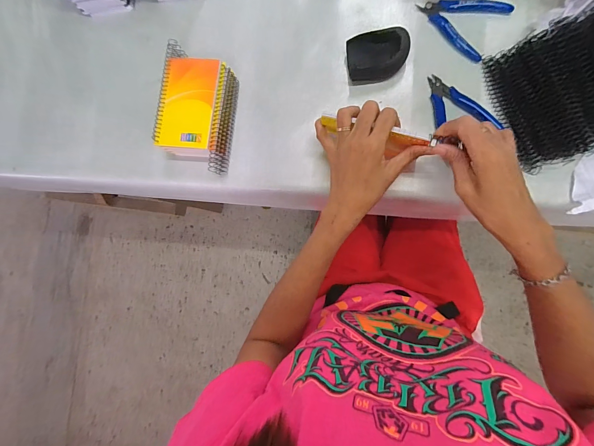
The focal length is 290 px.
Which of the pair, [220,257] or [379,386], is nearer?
[379,386]

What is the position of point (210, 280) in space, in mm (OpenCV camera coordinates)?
(-360, 239, 1226)

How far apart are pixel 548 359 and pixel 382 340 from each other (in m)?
0.19

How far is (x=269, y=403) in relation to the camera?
10.45 inches

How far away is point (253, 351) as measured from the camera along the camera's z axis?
1.230ft

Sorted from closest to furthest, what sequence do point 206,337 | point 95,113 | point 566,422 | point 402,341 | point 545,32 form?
point 566,422 → point 402,341 → point 545,32 → point 95,113 → point 206,337

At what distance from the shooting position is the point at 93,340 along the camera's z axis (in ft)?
3.92

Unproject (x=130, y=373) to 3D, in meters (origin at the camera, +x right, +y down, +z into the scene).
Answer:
(-0.673, 0.608, 1.191)

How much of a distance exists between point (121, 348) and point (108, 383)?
0.14 m

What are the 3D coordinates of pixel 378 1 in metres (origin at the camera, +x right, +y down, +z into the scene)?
(0.121, -0.327, 0.433)

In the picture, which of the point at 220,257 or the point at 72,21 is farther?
the point at 220,257

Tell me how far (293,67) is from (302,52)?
27 mm

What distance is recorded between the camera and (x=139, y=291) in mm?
1235

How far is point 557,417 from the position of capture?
217 millimetres

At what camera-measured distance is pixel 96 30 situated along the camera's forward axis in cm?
49.9

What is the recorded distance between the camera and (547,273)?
0.29 m

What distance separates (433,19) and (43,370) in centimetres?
179.5

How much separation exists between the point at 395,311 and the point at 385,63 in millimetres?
350

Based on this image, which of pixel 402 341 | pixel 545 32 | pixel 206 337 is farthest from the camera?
pixel 206 337

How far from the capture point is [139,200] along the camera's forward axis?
1060mm

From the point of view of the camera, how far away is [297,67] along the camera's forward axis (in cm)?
45.1

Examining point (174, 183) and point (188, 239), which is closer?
point (174, 183)

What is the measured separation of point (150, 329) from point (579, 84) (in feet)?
4.63
